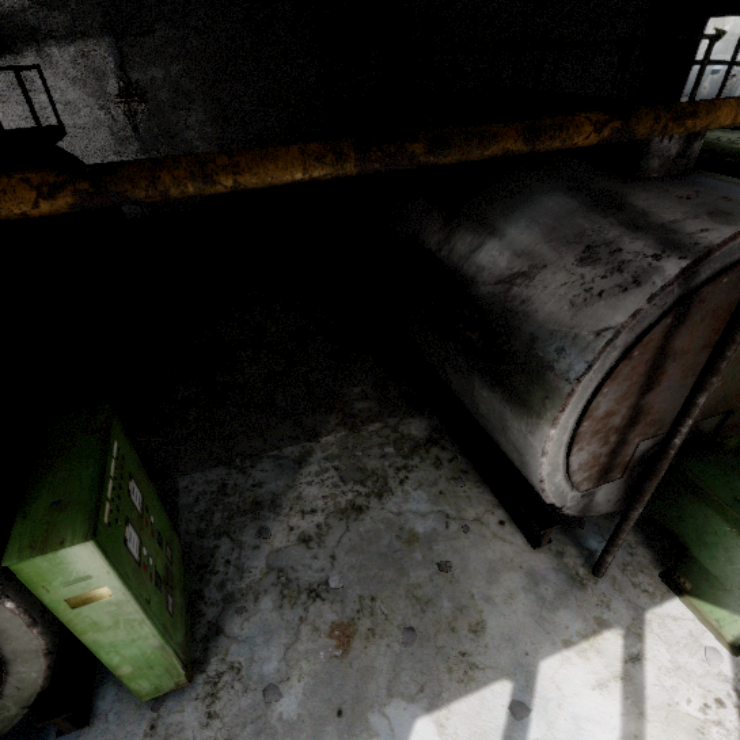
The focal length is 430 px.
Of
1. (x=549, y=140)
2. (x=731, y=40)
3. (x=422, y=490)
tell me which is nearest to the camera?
(x=549, y=140)

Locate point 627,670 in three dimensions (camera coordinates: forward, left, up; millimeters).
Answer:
(4194, -2421, -2820)

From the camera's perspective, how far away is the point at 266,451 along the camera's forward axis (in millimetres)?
6419

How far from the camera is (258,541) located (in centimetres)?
528

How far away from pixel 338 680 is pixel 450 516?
2.19 meters

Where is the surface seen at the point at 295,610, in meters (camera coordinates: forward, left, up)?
(4.64, 0.80, -2.56)

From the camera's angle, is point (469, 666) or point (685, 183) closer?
point (685, 183)

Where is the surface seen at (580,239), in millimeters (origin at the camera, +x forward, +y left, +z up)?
(3886, -1856, 1154)

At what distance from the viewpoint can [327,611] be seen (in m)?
4.62

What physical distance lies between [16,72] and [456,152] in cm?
615

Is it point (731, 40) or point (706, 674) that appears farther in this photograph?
point (731, 40)

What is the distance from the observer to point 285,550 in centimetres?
518

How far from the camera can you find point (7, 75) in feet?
30.9

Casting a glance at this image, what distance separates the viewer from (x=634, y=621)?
454cm

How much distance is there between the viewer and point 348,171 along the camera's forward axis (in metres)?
1.53

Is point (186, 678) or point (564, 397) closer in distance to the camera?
point (564, 397)

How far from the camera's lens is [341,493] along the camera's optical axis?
581cm

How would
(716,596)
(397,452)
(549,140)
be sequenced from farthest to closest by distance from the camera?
(397,452)
(716,596)
(549,140)

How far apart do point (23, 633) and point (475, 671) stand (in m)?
3.75

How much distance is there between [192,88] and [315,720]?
42.5 ft

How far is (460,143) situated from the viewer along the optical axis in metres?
1.61

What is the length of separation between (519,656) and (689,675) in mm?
1522

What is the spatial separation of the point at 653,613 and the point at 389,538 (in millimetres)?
2818
